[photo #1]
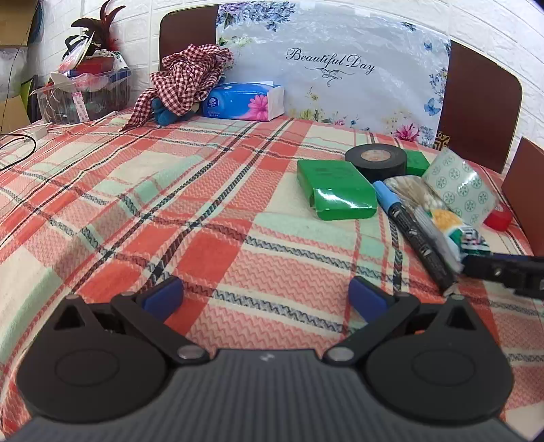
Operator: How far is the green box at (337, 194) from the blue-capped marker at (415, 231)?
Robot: ~7.3 centimetres
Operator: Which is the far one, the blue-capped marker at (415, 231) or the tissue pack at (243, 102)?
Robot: the tissue pack
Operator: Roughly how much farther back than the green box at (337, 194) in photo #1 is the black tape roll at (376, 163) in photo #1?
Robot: ~5.0 centimetres
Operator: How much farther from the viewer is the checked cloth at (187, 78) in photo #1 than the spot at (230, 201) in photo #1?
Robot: ~14.2 centimetres
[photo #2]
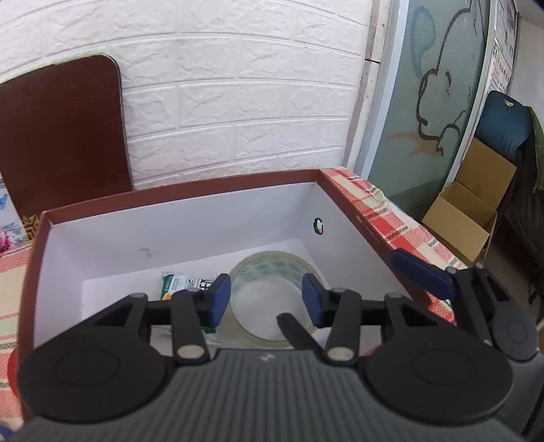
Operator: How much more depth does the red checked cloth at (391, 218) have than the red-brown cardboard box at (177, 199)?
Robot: ~16.9 centimetres
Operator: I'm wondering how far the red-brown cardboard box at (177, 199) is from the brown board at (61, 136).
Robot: ~20.8 centimetres
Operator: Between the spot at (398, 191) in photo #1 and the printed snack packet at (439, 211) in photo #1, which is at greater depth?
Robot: the spot at (398, 191) in photo #1
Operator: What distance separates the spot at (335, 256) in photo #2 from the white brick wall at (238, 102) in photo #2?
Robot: ~28.6 centimetres
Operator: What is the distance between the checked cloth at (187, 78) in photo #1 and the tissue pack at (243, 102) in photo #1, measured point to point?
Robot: ~10.7 centimetres
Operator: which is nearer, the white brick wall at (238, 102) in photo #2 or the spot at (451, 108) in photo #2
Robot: the white brick wall at (238, 102) in photo #2
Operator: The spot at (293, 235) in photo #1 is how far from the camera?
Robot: ~18.5 centimetres
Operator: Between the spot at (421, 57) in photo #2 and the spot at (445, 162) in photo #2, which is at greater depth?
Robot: the spot at (445, 162) in photo #2
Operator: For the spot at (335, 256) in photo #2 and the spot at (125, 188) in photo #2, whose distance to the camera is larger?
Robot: the spot at (125, 188) in photo #2
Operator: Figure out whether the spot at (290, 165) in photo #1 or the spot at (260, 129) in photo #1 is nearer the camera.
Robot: the spot at (290, 165) in photo #1
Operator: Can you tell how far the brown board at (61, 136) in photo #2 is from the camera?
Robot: ~23.9 centimetres
